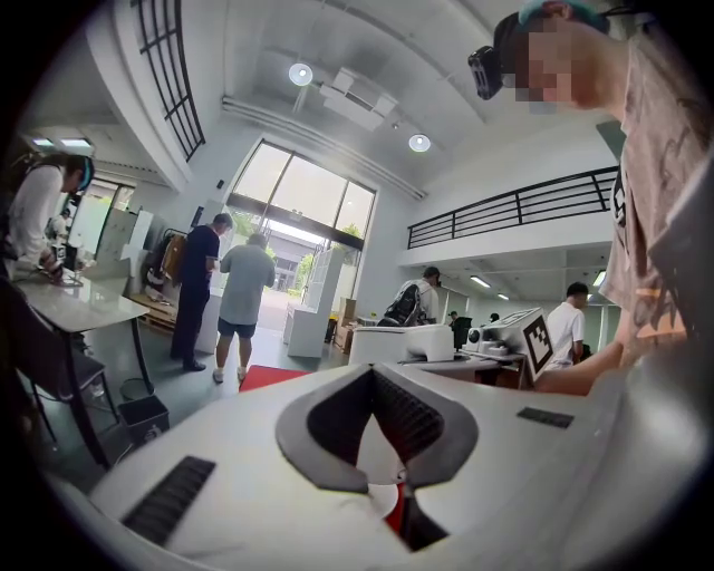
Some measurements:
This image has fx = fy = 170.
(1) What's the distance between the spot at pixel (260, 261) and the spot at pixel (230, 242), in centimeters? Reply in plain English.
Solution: The distance of the spot at pixel (260, 261) from the spot at pixel (230, 242) is about 153.2 cm.
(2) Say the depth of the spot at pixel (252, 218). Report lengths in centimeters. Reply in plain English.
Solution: From the lens, the spot at pixel (252, 218) is about 293.2 cm away.
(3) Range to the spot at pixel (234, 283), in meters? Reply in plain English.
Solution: From the viewpoint of this photo, the spot at pixel (234, 283) is 1.293 m away.
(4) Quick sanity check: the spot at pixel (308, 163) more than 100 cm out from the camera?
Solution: yes
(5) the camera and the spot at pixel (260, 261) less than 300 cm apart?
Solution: yes
